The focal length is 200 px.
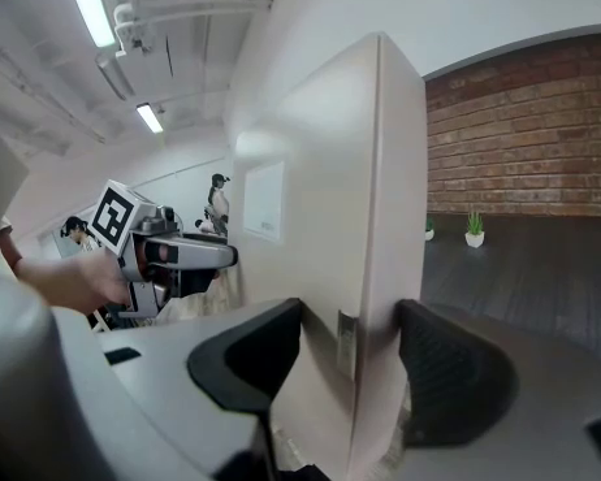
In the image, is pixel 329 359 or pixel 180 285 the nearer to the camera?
pixel 329 359

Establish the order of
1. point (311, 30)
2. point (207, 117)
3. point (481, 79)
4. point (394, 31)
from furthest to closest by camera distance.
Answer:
point (207, 117)
point (311, 30)
point (394, 31)
point (481, 79)

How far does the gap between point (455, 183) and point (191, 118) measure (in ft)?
16.010

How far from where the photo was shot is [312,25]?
32.02 inches

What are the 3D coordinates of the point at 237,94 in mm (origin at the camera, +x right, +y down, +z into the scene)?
(-1119, -2218, 2596)

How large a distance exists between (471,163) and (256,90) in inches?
92.32

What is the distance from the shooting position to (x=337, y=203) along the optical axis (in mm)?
85

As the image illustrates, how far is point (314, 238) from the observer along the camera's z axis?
3.90 inches

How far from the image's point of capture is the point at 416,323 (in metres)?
0.073

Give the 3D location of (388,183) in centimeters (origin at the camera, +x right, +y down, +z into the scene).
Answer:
(3.5, -2.3, 7.1)

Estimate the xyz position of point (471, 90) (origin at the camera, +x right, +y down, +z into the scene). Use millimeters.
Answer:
(666, -597, 441)

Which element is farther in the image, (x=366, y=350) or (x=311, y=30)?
(x=311, y=30)

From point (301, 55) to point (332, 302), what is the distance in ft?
5.415

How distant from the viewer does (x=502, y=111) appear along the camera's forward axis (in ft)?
1.242

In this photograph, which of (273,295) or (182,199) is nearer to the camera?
(273,295)

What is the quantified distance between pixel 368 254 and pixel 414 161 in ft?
0.173

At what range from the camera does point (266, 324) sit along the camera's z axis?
7.9 cm

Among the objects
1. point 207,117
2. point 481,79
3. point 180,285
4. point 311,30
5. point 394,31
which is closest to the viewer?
point 180,285

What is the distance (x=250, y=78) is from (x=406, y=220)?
2.819 metres

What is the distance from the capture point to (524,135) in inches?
13.77

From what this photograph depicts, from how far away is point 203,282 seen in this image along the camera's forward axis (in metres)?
0.258

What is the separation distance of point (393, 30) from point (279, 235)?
1.018 m

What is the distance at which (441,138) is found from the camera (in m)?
0.674
